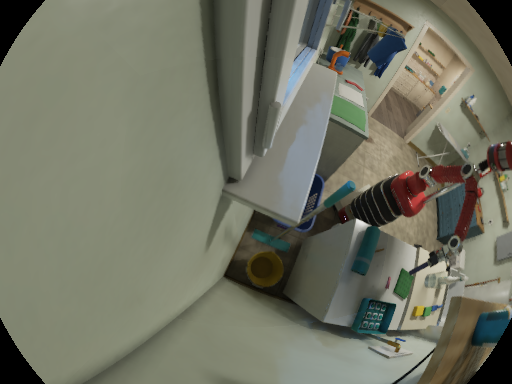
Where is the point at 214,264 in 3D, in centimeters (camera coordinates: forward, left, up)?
(58.6, 15.4, -26.9)

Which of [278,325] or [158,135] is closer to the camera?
[158,135]

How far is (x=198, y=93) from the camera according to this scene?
11.6 centimetres

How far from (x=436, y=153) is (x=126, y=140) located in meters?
4.26

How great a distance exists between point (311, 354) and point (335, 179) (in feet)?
5.97

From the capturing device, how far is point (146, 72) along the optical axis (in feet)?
0.20

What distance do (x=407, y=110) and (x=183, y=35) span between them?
17.780 feet

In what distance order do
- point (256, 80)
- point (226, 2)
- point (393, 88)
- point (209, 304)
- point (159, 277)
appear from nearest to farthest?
point (226, 2), point (256, 80), point (159, 277), point (209, 304), point (393, 88)

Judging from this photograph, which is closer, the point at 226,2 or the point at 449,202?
the point at 226,2

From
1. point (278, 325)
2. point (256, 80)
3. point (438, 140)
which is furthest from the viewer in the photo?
point (438, 140)

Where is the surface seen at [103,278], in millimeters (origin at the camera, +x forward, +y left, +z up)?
(78, 111, -63)

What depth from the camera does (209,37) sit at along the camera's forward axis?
86 millimetres

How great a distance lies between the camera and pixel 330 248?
36.66 inches

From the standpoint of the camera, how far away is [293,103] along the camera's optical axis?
0.41 metres

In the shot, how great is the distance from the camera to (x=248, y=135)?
0.22m

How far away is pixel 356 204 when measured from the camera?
1.38 meters

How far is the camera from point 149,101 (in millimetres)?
76

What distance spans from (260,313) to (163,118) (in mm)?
846

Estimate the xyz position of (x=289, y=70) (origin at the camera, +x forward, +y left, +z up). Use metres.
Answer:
(0.169, -0.040, 0.147)

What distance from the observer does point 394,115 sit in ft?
8.75

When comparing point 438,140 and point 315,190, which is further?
point 438,140

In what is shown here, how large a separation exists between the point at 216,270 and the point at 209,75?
77.2 centimetres

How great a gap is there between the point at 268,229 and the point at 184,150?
151.4 cm
